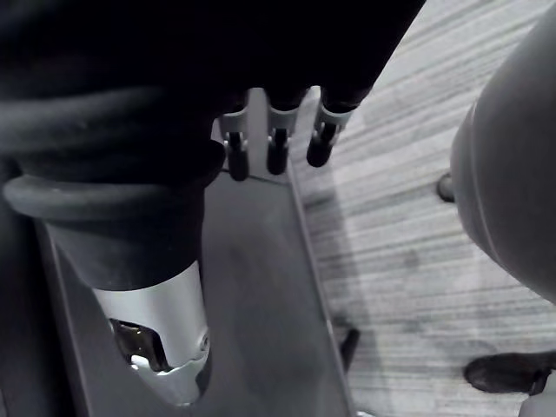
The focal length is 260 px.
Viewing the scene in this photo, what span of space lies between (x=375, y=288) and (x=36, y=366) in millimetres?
546

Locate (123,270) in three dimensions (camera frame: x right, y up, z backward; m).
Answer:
(-0.034, -0.012, -0.061)

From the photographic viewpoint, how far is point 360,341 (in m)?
0.573

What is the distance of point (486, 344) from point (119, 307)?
61.6 centimetres

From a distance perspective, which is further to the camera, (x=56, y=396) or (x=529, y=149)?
(x=529, y=149)

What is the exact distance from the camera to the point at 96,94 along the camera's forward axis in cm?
4.0

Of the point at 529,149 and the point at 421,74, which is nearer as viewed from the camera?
the point at 529,149

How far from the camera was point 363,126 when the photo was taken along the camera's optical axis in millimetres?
537

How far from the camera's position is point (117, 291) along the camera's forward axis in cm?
6.3

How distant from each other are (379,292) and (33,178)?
0.588m

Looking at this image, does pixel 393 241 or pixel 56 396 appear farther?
pixel 393 241

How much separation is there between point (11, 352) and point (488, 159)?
0.970ft

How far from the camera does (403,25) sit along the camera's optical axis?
69 mm

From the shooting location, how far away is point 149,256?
0.201 feet

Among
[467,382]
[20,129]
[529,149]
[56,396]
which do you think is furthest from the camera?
[467,382]

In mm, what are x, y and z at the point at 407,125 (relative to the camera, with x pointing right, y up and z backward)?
(259, 179, -497)

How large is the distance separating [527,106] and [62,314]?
279 millimetres

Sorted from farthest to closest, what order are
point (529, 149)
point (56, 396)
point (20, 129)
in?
point (529, 149) > point (56, 396) > point (20, 129)

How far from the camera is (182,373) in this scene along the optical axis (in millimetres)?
82

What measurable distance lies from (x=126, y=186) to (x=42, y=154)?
0.045 ft

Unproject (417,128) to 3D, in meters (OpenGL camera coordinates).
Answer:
(0.275, 0.171, -0.489)

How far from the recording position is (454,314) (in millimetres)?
482

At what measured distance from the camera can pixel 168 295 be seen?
0.069 meters
